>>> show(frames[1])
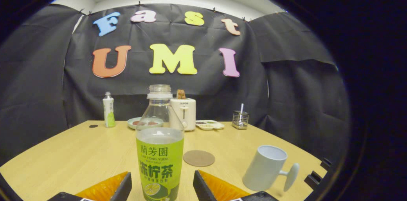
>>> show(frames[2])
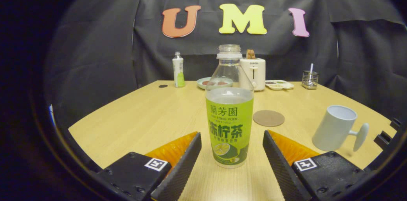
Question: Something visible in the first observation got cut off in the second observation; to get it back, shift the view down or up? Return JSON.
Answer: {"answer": "up"}

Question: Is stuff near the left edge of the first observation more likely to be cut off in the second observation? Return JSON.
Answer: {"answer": "no"}

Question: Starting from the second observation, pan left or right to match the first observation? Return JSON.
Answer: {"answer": "right"}

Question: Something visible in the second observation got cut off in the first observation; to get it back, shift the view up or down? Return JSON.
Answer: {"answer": "down"}

